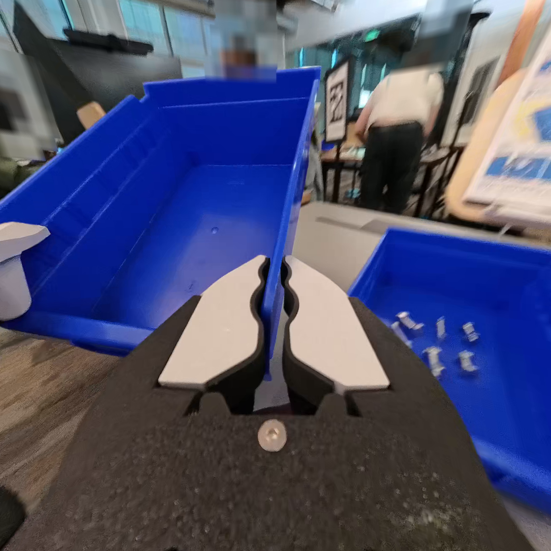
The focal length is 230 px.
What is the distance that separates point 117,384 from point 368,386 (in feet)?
0.22

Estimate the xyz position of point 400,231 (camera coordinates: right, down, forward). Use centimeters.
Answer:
(20.9, -7.3, 38.5)

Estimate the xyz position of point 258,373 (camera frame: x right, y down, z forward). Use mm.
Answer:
(-5, 32, 75)

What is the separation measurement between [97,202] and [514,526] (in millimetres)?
309

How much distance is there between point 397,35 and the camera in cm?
439.9

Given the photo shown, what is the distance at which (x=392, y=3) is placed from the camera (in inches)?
148.71

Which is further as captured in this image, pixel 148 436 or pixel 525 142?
pixel 525 142

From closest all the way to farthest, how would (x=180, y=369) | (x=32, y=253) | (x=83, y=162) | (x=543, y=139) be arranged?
(x=180, y=369), (x=32, y=253), (x=83, y=162), (x=543, y=139)

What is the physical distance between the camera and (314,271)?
0.11 metres

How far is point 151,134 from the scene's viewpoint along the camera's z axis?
0.927 feet

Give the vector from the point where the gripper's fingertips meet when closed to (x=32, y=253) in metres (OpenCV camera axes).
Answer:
(-0.190, -0.008, 0.038)

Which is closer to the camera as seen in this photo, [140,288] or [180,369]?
[180,369]

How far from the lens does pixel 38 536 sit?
0.129 feet

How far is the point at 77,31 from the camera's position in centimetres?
239.6

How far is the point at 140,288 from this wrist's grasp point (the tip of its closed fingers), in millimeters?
166

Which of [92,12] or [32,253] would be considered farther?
[92,12]

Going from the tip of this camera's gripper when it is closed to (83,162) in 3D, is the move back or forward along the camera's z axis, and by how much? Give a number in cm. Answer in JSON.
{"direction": "forward", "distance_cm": 7.1}

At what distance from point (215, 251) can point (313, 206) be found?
690 mm

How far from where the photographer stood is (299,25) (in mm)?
4826

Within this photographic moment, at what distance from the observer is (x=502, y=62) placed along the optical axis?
10.492ft

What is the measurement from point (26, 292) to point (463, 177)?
58.4 centimetres

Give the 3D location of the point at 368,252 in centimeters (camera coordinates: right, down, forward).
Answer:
(21.9, -5.4, 54.3)

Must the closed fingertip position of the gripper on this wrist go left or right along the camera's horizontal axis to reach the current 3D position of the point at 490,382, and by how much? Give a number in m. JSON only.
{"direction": "right", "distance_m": 0.244}

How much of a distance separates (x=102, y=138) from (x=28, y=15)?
80.6 centimetres

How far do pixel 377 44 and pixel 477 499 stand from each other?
7.04m

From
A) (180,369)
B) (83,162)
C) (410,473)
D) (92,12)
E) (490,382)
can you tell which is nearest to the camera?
(410,473)

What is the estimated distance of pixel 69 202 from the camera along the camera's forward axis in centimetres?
20.4
